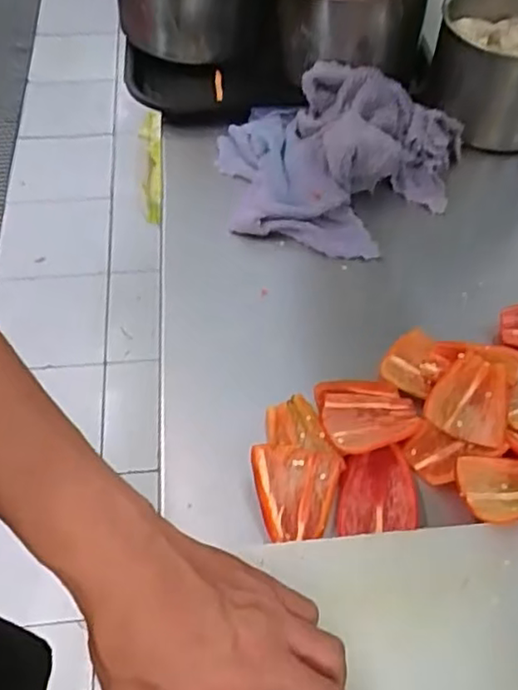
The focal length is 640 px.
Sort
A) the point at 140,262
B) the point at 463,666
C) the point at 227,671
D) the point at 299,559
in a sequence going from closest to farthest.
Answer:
the point at 227,671
the point at 463,666
the point at 299,559
the point at 140,262

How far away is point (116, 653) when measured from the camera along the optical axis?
11.51 inches

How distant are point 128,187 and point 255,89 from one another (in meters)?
1.17

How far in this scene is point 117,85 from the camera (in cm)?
224.2

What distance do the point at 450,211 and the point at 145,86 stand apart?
0.38 metres

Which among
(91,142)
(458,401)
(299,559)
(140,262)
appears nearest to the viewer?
(299,559)

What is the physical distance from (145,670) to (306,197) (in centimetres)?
43.9

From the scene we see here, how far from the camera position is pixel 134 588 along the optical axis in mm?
300

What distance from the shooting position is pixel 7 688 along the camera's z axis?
0.56 meters

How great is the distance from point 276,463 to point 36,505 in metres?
0.19

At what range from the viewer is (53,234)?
1888mm

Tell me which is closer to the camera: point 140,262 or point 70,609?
point 70,609

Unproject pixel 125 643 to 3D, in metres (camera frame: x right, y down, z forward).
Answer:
(-0.062, 0.139, 0.293)

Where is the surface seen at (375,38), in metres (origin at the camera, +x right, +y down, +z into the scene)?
(0.119, -0.311, 0.673)

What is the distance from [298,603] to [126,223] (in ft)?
5.26

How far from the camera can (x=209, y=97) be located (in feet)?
2.41

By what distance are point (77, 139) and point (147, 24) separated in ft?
4.74

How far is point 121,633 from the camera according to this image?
0.967ft

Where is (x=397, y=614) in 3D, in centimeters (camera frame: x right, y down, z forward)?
(8.4, 16.4, 37.8)

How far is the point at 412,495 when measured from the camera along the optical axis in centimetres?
44.5

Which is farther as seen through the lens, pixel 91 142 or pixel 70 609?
pixel 91 142

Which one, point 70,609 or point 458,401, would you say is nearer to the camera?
point 458,401

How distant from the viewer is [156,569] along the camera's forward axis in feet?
1.00
